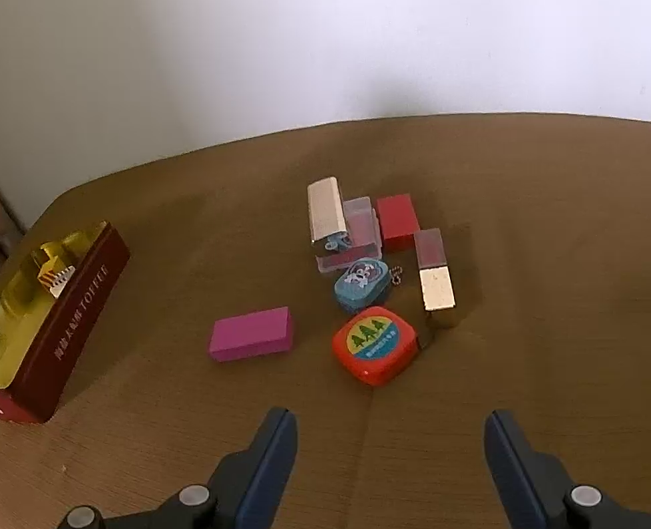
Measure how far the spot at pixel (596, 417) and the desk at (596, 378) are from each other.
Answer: Going straight from the spot at pixel (596, 417) to the desk at (596, 378) covers 2.7 cm.
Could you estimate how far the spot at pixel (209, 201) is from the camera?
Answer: From the viewpoint of this photo, the spot at pixel (209, 201) is 49.3 cm away.
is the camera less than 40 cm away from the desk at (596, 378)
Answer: yes
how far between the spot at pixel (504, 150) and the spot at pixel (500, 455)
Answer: distance from the spot at pixel (504, 150) to the spot at pixel (500, 455) is roughly 39.9 cm
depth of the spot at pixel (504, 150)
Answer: From the lens, the spot at pixel (504, 150) is about 41.0 cm away.
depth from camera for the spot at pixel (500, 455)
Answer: The estimated depth of the spot at pixel (500, 455) from the camera is 8.5 cm.
